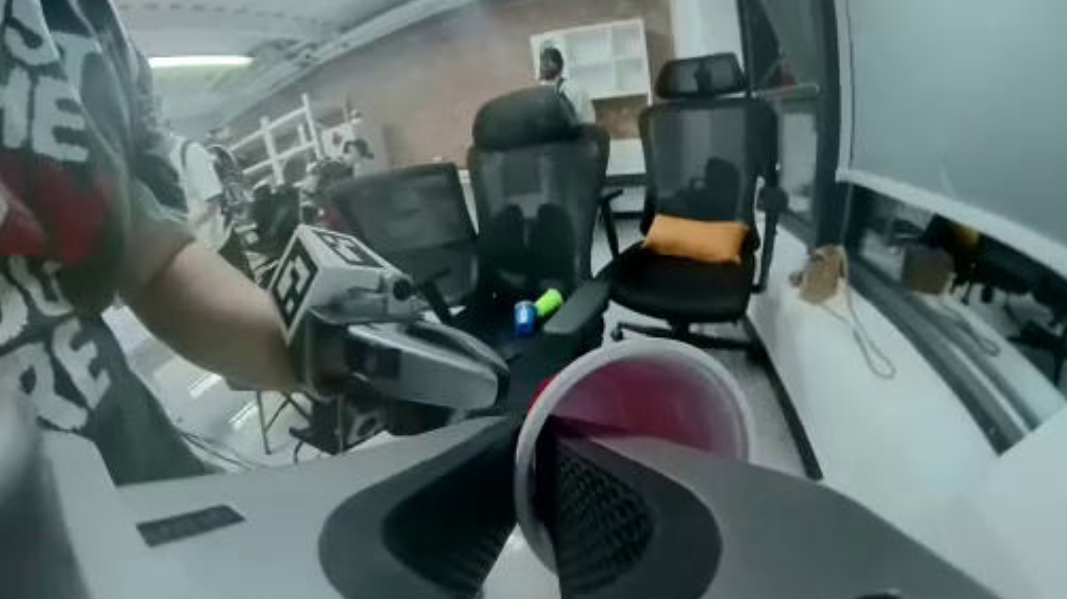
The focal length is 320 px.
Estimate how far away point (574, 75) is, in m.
2.619
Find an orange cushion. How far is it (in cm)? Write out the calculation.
Pixel: (706, 241)
Endpoints: (647, 235), (742, 243)
Size in pixels = sqrt((742 - 647)**2 + (243 - 235)**2) = 95 px
Physical size ~ 34.7 cm
Distance = focal length * physical size / size in pixels = 320 * 34.7 / 95 = 116.9 cm
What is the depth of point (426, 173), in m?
0.989
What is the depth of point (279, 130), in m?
3.267
